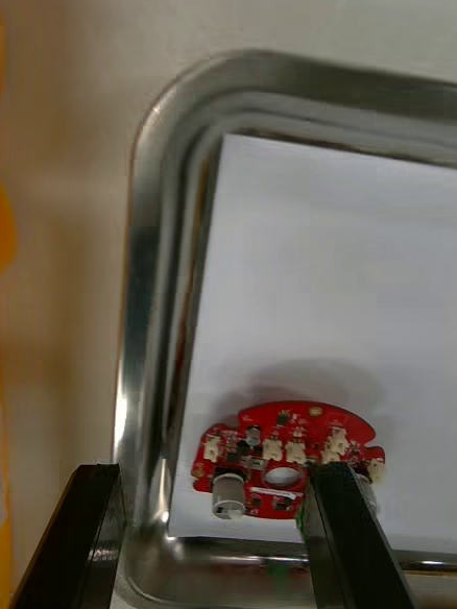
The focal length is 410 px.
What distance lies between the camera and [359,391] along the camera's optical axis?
7.87 inches

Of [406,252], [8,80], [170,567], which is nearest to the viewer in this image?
[8,80]

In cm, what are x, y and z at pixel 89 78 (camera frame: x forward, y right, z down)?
(14.2, -5.0, -8.2)

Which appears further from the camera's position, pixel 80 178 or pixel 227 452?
pixel 227 452

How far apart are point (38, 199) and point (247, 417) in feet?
0.416

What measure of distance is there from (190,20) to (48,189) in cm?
8.1

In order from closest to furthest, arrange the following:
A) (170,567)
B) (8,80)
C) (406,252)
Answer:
(8,80)
(406,252)
(170,567)

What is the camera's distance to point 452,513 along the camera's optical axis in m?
0.239

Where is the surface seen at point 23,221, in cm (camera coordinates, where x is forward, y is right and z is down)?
(16.1, -8.3, -3.3)

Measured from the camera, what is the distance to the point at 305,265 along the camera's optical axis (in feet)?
0.568

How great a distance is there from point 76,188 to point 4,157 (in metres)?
0.029

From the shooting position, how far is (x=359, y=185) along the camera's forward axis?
16.2 cm

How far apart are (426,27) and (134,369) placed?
16.4 centimetres

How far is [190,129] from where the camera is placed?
0.127 m

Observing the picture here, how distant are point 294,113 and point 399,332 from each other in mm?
110

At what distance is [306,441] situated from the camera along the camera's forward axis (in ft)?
0.631

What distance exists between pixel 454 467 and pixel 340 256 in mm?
139

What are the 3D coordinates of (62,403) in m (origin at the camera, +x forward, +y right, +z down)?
(0.196, -0.080, 0.047)

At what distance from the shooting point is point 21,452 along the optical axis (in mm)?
205

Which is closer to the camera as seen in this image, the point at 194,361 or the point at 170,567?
the point at 194,361

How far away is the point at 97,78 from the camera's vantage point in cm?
14.2

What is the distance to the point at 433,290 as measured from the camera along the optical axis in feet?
0.599

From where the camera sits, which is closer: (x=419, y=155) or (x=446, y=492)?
(x=419, y=155)
